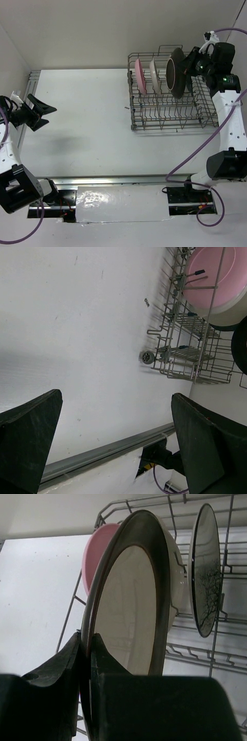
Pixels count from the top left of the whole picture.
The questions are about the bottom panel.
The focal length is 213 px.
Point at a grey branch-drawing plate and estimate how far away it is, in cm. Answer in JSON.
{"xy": [204, 574], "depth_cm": 38.9}
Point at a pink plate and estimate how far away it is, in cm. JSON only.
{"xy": [95, 551], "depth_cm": 38.8}
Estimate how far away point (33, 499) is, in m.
0.591
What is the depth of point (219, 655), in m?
0.415
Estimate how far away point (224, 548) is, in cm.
45.5
